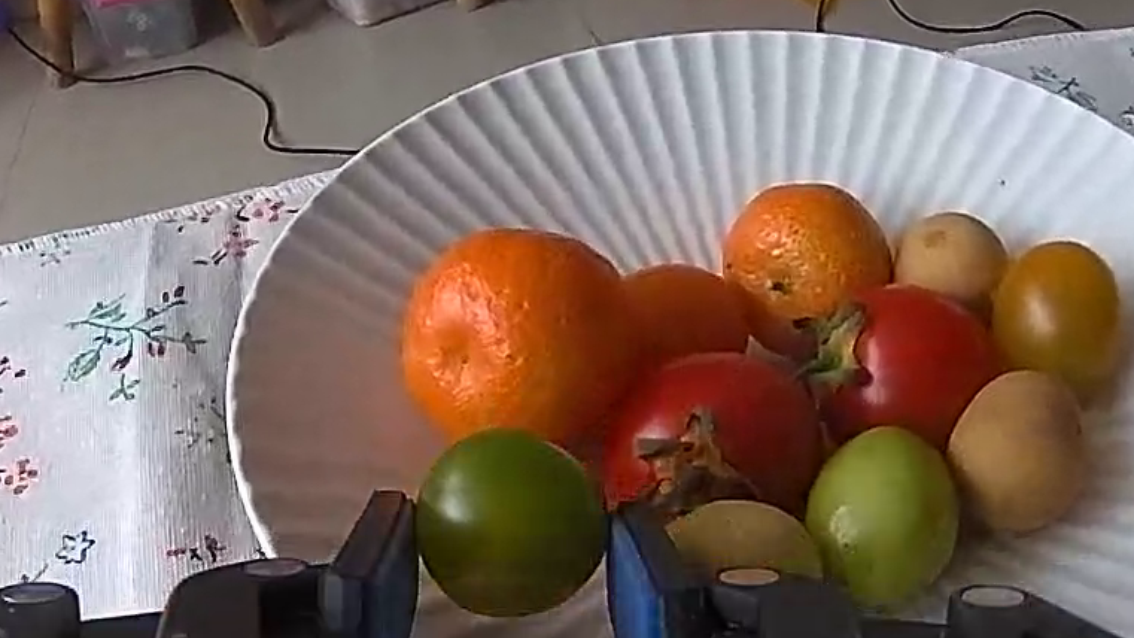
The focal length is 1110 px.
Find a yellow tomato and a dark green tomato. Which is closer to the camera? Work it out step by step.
Yellow tomato: pixel (1057, 315), depth ≈ 18.8 cm
Dark green tomato: pixel (513, 519), depth ≈ 14.0 cm
Compare the depths: 14.0 < 18.8
Closer: dark green tomato
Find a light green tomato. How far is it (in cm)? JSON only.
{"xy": [879, 512], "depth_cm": 16.3}
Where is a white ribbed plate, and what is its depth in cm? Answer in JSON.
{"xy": [1036, 145], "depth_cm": 23.9}
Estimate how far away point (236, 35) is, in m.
1.125
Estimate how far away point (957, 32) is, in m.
1.036
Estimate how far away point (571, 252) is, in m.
0.192
